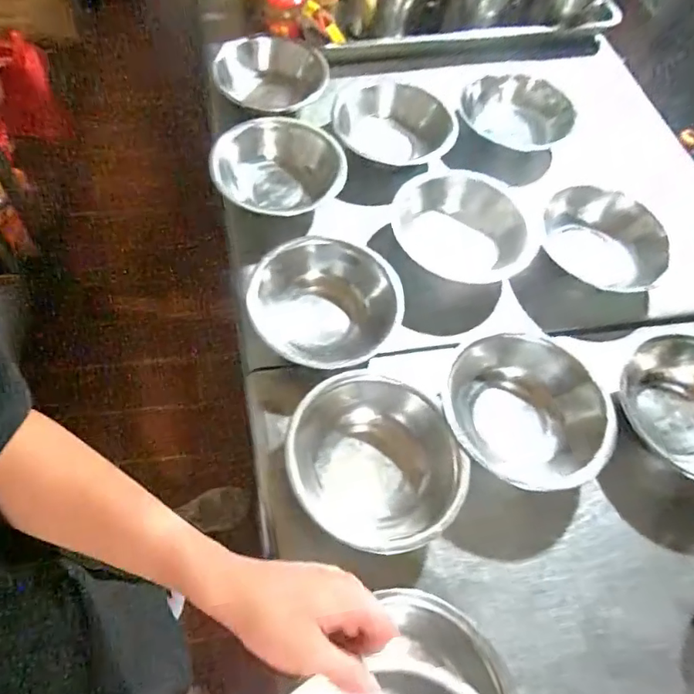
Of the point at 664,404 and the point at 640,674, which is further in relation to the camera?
the point at 664,404

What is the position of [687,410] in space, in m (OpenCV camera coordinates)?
(0.418, 0.080, 0.737)

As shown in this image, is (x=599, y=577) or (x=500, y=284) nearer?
(x=599, y=577)

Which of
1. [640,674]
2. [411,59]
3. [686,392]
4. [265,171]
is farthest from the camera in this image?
[411,59]

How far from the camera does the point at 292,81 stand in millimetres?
891

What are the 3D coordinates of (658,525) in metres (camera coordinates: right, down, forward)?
(0.363, 0.214, 0.694)

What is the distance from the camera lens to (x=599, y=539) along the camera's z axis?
2.081 ft

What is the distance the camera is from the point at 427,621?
0.52m

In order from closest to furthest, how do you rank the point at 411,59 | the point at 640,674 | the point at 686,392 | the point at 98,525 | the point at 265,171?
1. the point at 98,525
2. the point at 640,674
3. the point at 686,392
4. the point at 265,171
5. the point at 411,59

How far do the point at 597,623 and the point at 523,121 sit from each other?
0.72 m

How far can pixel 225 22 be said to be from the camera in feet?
3.45

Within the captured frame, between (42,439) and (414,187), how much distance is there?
0.62m

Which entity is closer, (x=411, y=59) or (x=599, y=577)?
(x=599, y=577)

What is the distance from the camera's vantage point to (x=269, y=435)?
0.62 metres

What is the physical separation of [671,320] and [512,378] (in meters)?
0.28

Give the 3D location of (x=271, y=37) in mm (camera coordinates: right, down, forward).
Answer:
(-141, -546, 900)

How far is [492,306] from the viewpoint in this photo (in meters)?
0.76

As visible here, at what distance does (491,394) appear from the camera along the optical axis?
68.2cm

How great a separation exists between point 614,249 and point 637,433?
0.829 ft

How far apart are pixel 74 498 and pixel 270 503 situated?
305 millimetres

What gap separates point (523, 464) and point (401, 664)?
1.095ft

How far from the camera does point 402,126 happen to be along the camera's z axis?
0.89 m

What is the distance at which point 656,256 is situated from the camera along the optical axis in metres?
0.76
